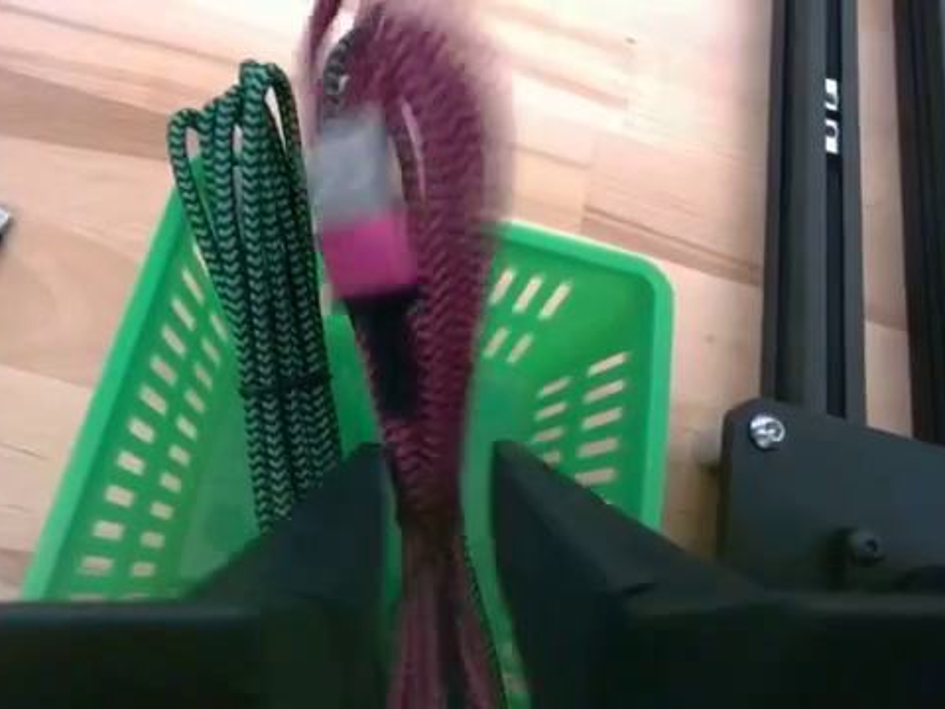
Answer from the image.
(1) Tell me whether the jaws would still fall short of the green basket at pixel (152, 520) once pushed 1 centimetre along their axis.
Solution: Yes.
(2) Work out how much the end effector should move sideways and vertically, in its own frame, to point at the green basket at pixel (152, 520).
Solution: It's 0.061 metres left and 0.028 metres down in the gripper's frame.
